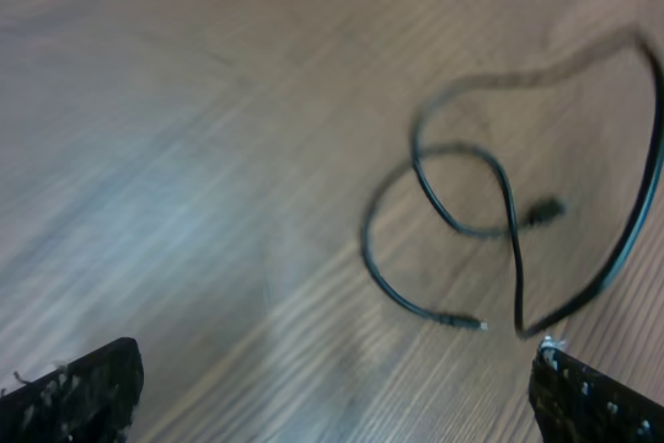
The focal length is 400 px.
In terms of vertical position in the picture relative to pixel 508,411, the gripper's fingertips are further up.
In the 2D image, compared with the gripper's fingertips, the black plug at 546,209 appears higher.
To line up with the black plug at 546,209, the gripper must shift right.
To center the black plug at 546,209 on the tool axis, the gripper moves 6.6 in right and 2.4 in down.
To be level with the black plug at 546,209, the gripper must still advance 8.8 in.
